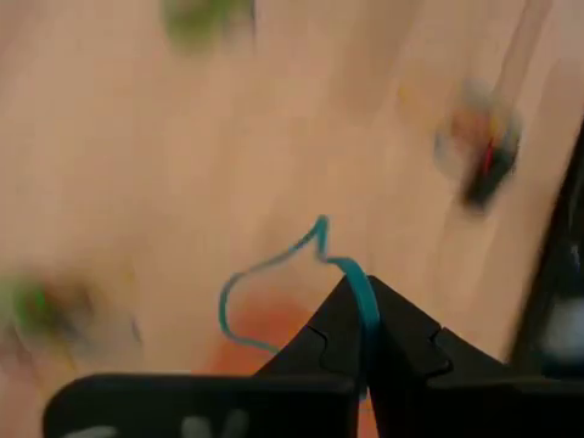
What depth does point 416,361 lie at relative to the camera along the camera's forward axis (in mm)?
60

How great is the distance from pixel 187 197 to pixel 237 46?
5.30 inches

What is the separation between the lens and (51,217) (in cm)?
31.2

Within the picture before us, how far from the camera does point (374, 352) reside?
8.4 centimetres

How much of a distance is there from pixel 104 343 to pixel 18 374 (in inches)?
2.48

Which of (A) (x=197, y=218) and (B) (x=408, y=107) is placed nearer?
(A) (x=197, y=218)

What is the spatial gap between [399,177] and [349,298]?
0.891 ft

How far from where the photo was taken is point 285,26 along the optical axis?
0.341m

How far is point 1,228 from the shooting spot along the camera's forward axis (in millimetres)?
308

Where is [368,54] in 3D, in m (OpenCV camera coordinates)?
(0.068, -0.146, 0.346)

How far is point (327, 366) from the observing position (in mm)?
59

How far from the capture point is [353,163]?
33.7 cm

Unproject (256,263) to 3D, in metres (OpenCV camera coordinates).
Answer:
(-0.029, 0.036, 0.323)

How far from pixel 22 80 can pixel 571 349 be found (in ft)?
1.711

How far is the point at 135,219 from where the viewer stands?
0.317 meters

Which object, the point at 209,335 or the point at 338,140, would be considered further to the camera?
the point at 338,140
